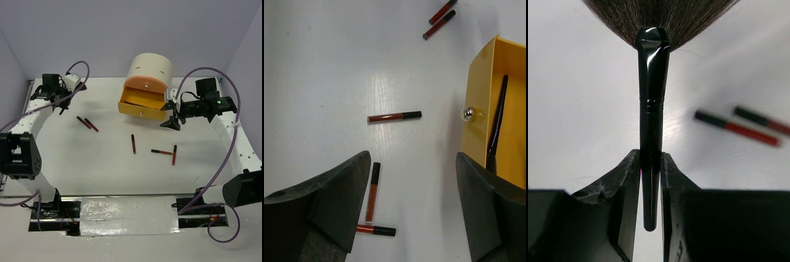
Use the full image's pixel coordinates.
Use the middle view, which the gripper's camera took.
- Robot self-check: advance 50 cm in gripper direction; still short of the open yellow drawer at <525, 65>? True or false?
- False
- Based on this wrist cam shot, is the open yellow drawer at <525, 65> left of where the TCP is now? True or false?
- False
